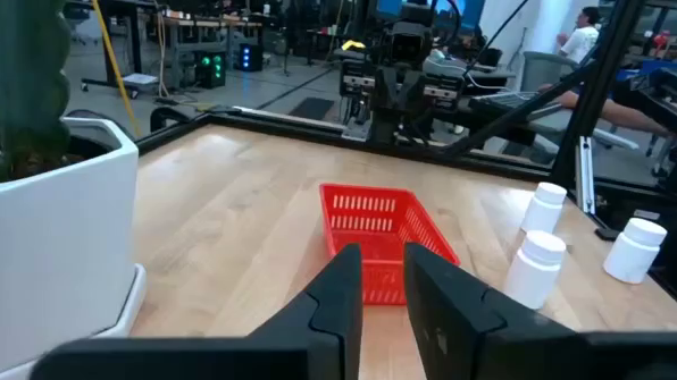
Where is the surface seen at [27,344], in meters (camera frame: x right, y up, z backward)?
(-0.184, -0.092, -0.220)

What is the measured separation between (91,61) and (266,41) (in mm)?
1800

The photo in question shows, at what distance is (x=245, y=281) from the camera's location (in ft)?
1.104

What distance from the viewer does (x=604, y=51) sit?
2.016 feet

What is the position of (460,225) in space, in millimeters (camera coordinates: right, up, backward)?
(169, -49, -505)

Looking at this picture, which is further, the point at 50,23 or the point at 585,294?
the point at 585,294

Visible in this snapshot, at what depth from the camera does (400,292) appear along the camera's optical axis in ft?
1.068

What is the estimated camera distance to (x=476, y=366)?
0.196 feet

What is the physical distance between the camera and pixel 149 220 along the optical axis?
1.318 ft

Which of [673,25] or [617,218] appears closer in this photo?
[617,218]

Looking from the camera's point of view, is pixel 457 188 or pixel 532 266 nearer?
pixel 532 266

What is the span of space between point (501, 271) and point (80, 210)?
40.1 centimetres

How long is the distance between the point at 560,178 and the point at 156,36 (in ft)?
12.727

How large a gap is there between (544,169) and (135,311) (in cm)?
75.7

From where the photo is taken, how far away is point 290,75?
4286 mm

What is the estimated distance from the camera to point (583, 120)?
0.660m

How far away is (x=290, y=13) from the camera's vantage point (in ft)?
13.575

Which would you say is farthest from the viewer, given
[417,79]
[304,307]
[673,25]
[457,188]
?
[673,25]

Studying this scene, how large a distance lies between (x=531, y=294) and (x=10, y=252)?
395 millimetres

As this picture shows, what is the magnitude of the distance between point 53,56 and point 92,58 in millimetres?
4438

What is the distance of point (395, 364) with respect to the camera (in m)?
0.279

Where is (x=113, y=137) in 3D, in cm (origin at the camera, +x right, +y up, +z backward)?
(-15.5, 3.6, -25.4)

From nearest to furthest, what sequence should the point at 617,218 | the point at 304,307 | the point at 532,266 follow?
the point at 304,307
the point at 532,266
the point at 617,218
